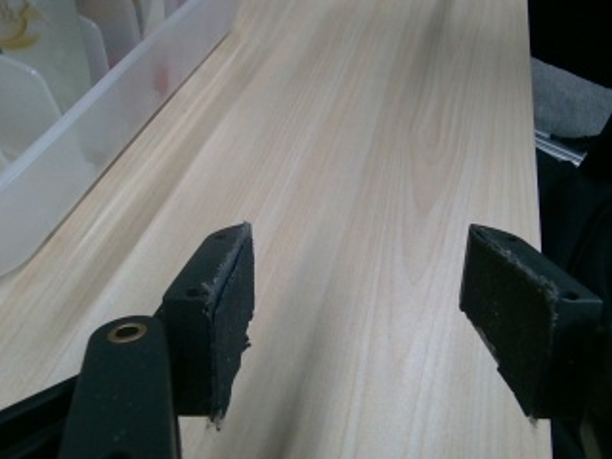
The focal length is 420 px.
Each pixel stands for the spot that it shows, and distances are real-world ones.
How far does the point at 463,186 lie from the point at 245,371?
0.511 ft

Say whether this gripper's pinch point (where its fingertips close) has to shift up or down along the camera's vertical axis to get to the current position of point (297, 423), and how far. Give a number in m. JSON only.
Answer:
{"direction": "down", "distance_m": 0.063}

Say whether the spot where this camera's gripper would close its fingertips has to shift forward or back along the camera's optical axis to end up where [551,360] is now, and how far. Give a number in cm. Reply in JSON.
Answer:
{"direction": "back", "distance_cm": 4.4}

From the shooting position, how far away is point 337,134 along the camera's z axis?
0.234 metres

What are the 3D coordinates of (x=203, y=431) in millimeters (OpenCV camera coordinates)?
(-35, 69, 143)

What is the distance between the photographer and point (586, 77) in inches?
49.11

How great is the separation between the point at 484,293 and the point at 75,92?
0.541 feet

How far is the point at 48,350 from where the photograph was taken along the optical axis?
0.148 meters

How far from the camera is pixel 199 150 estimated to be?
20.9 cm

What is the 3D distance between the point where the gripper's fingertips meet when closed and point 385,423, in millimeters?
78

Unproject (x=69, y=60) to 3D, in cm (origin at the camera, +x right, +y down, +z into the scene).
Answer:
(-8.8, -6.3, 15.7)

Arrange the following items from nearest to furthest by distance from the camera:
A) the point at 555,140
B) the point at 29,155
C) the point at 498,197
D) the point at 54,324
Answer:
the point at 29,155 < the point at 54,324 < the point at 498,197 < the point at 555,140

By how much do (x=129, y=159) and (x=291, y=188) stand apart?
0.077 m

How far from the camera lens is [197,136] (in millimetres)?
214

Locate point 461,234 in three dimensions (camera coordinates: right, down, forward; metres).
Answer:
(0.081, 0.002, 0.212)

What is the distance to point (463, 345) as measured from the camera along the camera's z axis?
17.8 centimetres

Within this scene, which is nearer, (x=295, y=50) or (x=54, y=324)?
(x=54, y=324)

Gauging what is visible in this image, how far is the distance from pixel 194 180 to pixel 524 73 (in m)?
0.267

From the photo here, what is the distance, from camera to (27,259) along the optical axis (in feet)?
0.540

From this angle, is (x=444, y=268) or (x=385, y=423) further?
(x=444, y=268)

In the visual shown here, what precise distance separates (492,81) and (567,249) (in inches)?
5.15

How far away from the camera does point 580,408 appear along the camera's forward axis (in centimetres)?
7.0

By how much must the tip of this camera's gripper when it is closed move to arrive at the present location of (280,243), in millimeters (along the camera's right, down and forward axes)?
(-26, -1, 76)

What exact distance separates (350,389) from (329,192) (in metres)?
0.095

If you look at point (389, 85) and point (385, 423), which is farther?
point (389, 85)

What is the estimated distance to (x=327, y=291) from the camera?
179mm

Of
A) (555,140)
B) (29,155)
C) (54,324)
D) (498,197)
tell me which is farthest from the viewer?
(555,140)
